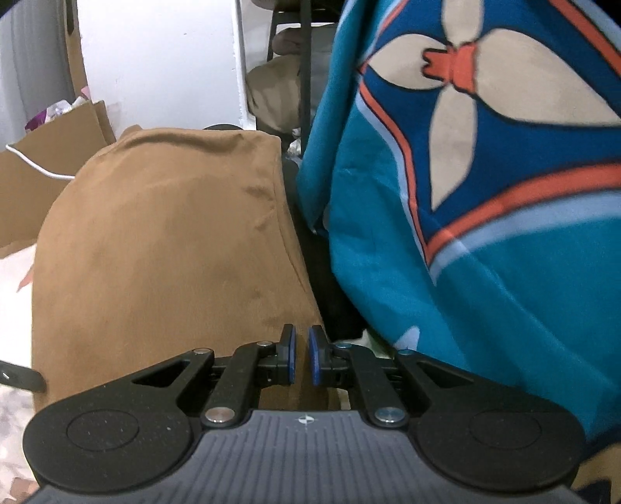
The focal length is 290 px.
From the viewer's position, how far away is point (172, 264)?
0.618 ft

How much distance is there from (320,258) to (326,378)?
0.177 m

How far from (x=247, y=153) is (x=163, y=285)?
0.152m

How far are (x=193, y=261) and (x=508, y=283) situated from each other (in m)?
0.189

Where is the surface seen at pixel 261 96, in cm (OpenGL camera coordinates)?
(-11.4, 38.8, -58.9)

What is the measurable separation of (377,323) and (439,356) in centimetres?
5.7

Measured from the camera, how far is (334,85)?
0.195 meters

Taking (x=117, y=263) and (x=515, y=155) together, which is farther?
(x=117, y=263)

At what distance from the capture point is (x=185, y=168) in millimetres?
250

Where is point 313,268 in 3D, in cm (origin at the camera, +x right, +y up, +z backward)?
(0.3, -0.6, -25.3)

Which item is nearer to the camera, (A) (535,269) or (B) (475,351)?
(A) (535,269)

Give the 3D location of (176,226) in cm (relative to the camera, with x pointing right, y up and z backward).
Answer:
(-10.5, 2.8, -20.8)

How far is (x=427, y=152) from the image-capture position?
0.129m

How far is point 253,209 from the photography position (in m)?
0.224

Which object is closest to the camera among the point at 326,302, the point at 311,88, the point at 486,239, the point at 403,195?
the point at 486,239

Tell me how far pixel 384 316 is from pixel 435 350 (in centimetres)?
4.7

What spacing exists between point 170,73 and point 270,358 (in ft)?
1.354

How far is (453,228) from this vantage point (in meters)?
0.122

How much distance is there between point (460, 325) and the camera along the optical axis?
14.0 centimetres

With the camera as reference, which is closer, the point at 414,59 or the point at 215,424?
the point at 215,424

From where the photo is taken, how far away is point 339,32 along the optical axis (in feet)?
0.545

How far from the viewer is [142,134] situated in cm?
27.0

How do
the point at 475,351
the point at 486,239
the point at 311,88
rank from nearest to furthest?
the point at 486,239 → the point at 475,351 → the point at 311,88
